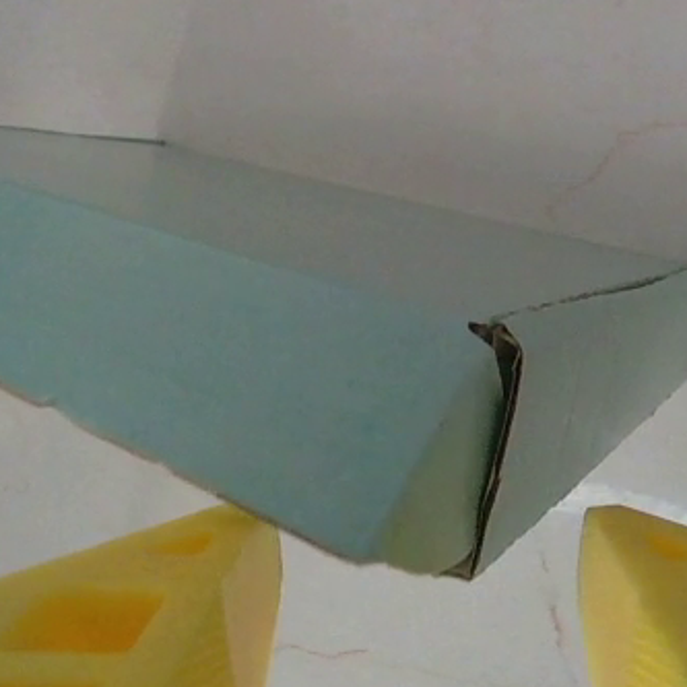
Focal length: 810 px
[request] What vertical jog, in the gripper frame, puts the fingertips in line with the paper box at <393, 376>?
[reply] 1.0 inches up
[request] what depth is the paper box at <393, 376> at
[reply] 3.2 inches
